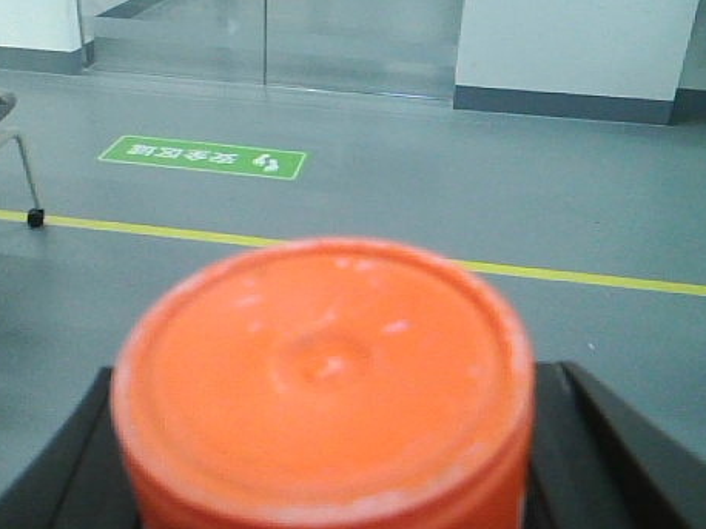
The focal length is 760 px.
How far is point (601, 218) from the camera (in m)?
2.503
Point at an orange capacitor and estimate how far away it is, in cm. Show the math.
Pixel: (326, 418)
Edge pixels: (113, 421), (532, 421)
Span in pixels = 532 - 113 = 419 px
Actual span ≈ 4.3 cm
Distance = focal length * actual span / span in pixels = 760 * 4.3 / 419 = 7.8 cm
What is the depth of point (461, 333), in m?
0.084
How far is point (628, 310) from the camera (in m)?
2.015
